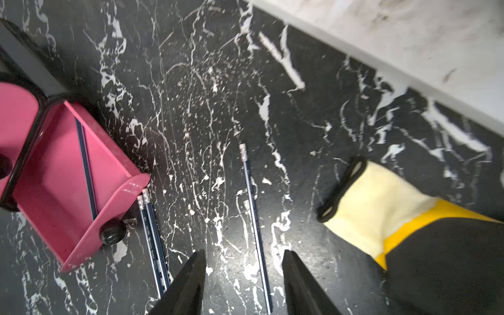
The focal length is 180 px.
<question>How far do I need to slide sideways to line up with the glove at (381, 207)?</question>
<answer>13.1 cm right</answer>
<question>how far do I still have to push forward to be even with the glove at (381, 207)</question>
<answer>roughly 7.1 cm</answer>
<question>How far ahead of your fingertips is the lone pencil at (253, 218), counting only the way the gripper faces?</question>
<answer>roughly 9.6 cm</answer>
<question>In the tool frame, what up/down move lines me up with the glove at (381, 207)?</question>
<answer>2.6 cm down</answer>
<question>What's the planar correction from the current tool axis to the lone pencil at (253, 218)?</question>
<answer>0.9 cm right, then 6.4 cm down</answer>
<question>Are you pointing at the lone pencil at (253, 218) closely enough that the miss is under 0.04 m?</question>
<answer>no</answer>
